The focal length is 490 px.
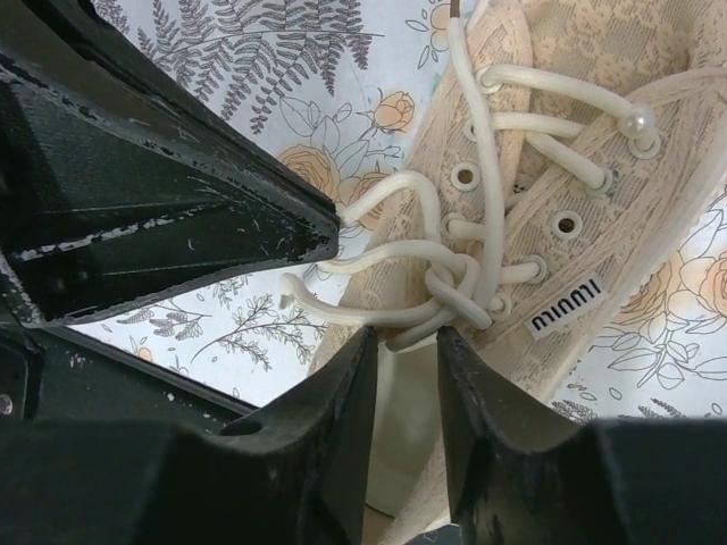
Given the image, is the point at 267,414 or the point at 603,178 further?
the point at 603,178

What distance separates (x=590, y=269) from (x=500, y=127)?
49 millimetres

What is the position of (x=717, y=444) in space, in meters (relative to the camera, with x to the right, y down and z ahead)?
(0.024, 0.011, 0.030)

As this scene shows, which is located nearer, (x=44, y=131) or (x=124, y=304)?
(x=44, y=131)

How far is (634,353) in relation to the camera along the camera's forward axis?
17.8 centimetres

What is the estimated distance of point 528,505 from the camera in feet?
0.157

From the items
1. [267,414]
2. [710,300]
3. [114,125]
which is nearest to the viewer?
[267,414]

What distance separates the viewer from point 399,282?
0.146 metres

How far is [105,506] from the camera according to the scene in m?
0.032

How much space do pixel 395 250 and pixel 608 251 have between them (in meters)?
0.060

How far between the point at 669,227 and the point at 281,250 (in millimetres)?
113

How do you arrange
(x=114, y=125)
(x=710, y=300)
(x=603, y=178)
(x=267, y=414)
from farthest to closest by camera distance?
(x=710, y=300)
(x=603, y=178)
(x=114, y=125)
(x=267, y=414)

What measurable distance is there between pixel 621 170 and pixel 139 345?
0.266 meters

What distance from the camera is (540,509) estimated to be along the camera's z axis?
0.044 metres

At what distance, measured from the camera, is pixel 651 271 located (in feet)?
0.458

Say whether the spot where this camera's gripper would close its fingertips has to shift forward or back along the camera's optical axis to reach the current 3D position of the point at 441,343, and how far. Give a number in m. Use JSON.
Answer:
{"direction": "back", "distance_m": 0.022}

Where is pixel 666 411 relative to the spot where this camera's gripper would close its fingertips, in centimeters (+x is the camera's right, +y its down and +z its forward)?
(10.1, 3.3, 2.5)

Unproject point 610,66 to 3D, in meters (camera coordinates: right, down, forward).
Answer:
(0.078, -0.066, 0.149)

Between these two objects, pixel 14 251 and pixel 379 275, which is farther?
pixel 379 275

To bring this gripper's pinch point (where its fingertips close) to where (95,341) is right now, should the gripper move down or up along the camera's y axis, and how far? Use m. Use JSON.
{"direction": "down", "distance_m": 0.021}

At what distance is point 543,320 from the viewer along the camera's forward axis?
5.25 inches

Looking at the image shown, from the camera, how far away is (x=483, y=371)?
10.3cm

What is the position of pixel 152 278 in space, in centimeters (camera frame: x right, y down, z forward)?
(-5.7, 0.2, 14.0)

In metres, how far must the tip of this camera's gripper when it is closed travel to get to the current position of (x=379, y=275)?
0.021

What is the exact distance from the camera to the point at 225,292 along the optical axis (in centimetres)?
26.2

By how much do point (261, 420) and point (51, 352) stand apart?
0.303m

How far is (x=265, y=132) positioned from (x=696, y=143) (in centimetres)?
18.7
